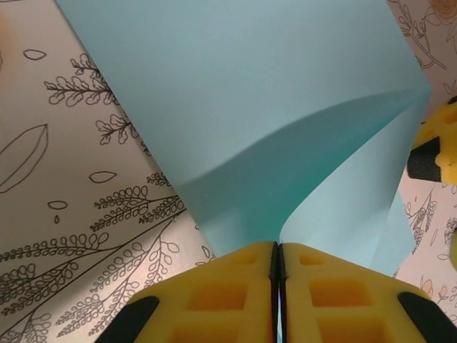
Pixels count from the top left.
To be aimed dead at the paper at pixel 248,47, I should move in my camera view up.
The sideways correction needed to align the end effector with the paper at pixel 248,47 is 11mm left.
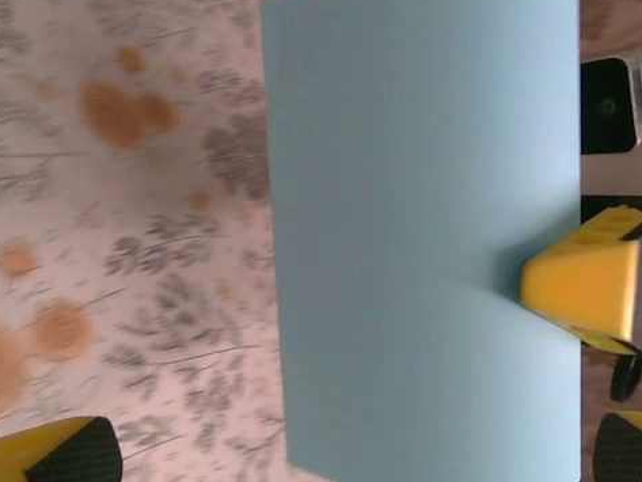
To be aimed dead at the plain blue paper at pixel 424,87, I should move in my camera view up.
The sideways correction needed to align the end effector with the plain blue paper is 23mm right.
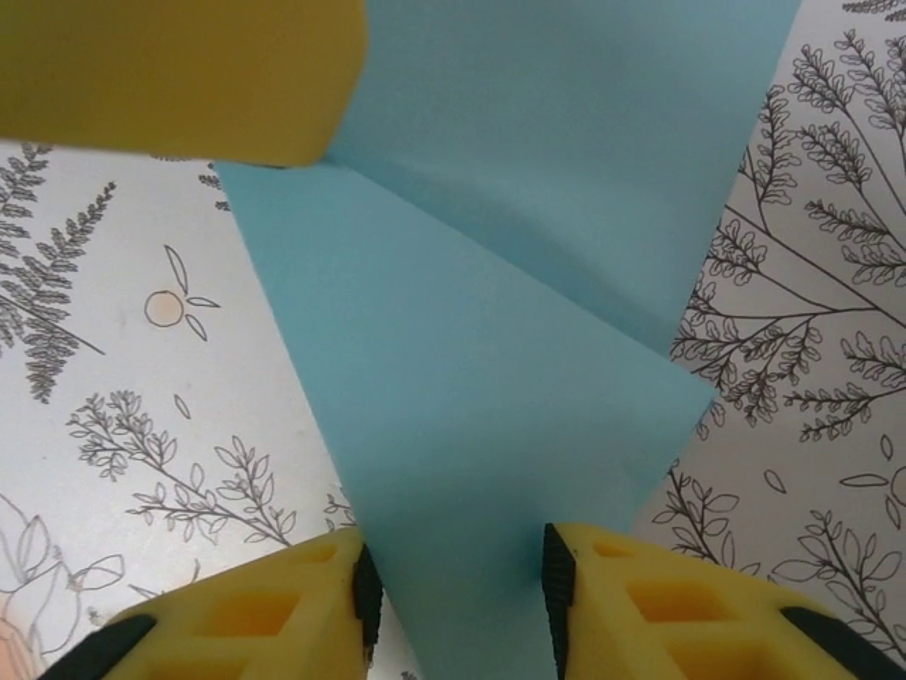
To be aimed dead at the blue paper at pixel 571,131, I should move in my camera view up.
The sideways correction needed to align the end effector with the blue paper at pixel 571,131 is 24mm right.
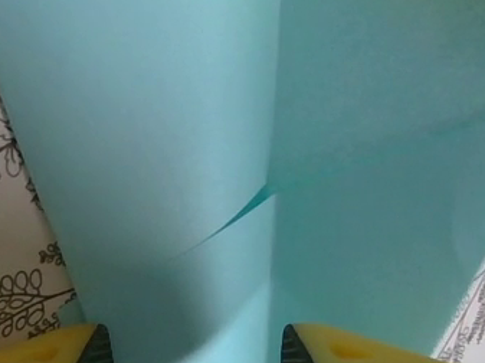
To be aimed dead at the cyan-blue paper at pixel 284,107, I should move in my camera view up.
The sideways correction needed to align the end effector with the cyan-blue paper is 19mm right.
